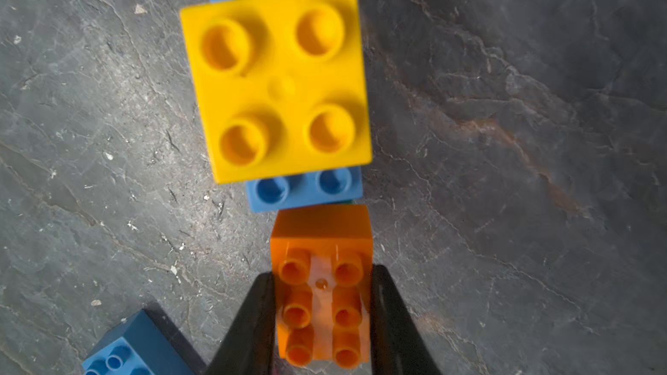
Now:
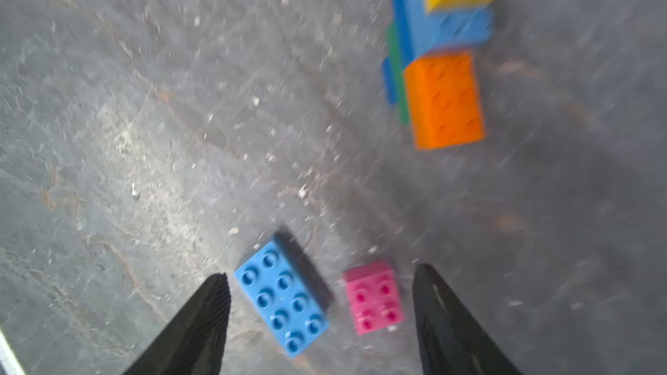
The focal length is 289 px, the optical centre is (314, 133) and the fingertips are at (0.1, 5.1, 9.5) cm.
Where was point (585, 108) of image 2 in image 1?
[578, 195]
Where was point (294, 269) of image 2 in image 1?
[150, 365]
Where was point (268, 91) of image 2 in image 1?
[123, 144]
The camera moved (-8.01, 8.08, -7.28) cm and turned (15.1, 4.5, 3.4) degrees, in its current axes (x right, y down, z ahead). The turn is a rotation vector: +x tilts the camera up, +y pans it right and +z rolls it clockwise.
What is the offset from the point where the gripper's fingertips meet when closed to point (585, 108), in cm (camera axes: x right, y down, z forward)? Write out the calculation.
Same point in image 1: (578, 195)
Lens distortion: small
With the camera's turn undone = (578, 195) rotated by (-15.1, -4.5, -3.4) degrees = (565, 258)
Disparity in y = 258 - 108 = 150 px
Pixels from centre = 258 - 133 = 125 px
Depth = (focal length × move down - pixels from centre × move ahead) / disparity = (289 × 8.08 - 125 × (-7.28)) / 150 = (2335.12 - (-910)) / 150 = 3245.12 / 150 = 21.6 cm
Right of the camera ≈ 20.3 cm
Down from the camera ≈ -1.7 cm
Offset = (right, down, depth) - fingertips = (20.3, -1.7, 21.6) - (0.1, 5.1, 9.5) = (20.2, -6.8, 12.1) cm
Between the fingers? no
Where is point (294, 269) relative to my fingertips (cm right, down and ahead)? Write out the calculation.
Same point in image 1: (150, 365)
Lens distortion: small
With the camera's turn undone = (150, 365) rotated by (-15.1, -4.5, -3.4) degrees = (77, 568)
Disparity in y = 568 - 269 = 299 px
Pixels from centre = 568 - 133 = 435 px
Depth = (focal length × move down - pixels from centre × move ahead) / disparity = (289 × 8.08 - 435 × (-7.28)) / 299 = (2335.12 - (-3166.8)) / 299 = 5501.92 / 299 = 18.4 cm
Right of the camera ≈ -1.3 cm
Down from the camera ≈ 8.1 cm
Offset = (right, down, depth) - fingertips = (-1.3, 8.1, 18.4) - (0.1, 5.1, 9.5) = (-1.4, 3.0, 8.9) cm
Between the fingers? no
